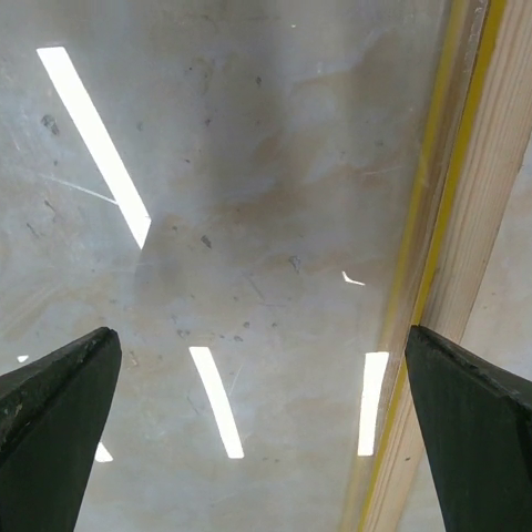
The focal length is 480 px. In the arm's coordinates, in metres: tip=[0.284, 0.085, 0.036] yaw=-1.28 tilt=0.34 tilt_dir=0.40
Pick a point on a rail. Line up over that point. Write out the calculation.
Rail: pixel (486, 188)
Going straight down, the gripper lands at: (264, 296)
Offset right in the image ≈ 0.064 m
Offset up in the image ≈ 0.046 m
Image right, in the arm's axes = (cos(yaw), sin(yaw)) = (cos(-1.28), sin(-1.28)) = (0.287, -0.958)
Image up, in the arm's axes = (-sin(yaw), cos(yaw)) = (0.958, 0.287)
Move = offset right * image right + offset up * image up = 0.064 * (0.287, -0.958) + 0.046 * (0.958, 0.287) = (0.062, -0.048) m
New position = tip + move = (0.284, 0.085) + (0.062, -0.048) = (0.346, 0.037) m
Distance to move = sqrt(0.062^2 + (-0.048)^2) = 0.078 m
Lined up before moving (within 0.02 m)? 0.078 >= 0.02, so no
